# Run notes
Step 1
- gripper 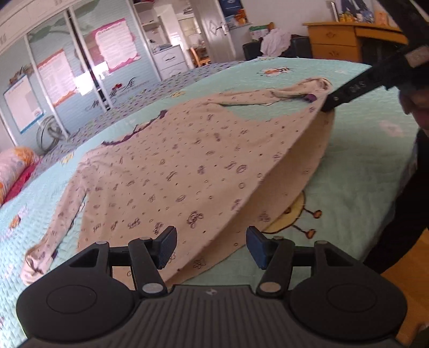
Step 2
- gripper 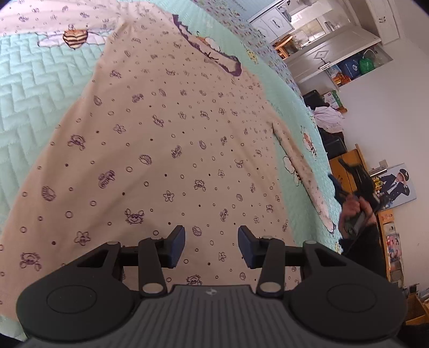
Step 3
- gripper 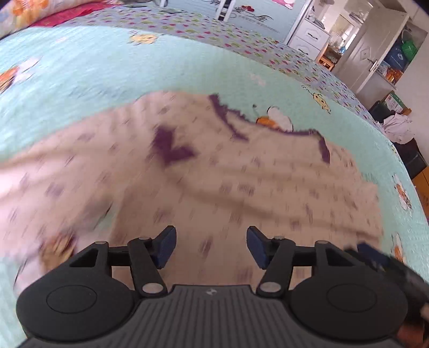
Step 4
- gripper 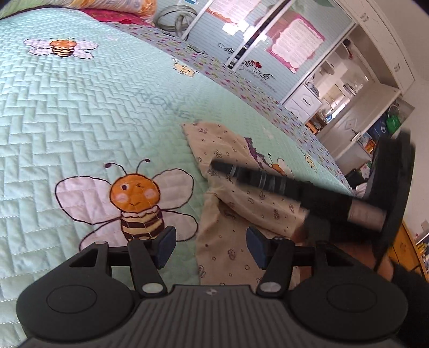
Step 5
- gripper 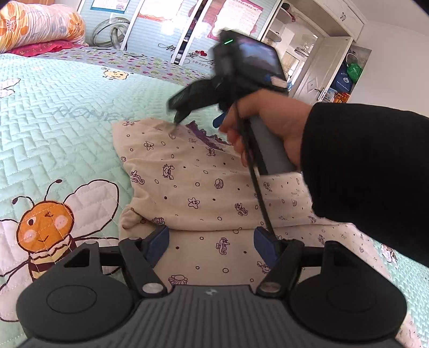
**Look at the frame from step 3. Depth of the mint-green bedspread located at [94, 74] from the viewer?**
Relative to the camera, the mint-green bedspread located at [94, 74] sits at a depth of 27.1cm.

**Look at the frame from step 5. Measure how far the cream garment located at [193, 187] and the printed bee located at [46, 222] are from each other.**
Measured point to point, the cream garment located at [193, 187] and the printed bee located at [46, 222] are 14.1cm apart.

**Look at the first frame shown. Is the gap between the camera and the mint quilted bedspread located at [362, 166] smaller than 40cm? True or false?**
True.

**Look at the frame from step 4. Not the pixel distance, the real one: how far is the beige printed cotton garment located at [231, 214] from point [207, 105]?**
Point [207, 105] lies at a distance from the beige printed cotton garment located at [231, 214] of about 30.4cm.

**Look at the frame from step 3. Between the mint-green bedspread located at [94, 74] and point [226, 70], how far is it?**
The estimated distance from the mint-green bedspread located at [94, 74] to point [226, 70] is 29.6cm.

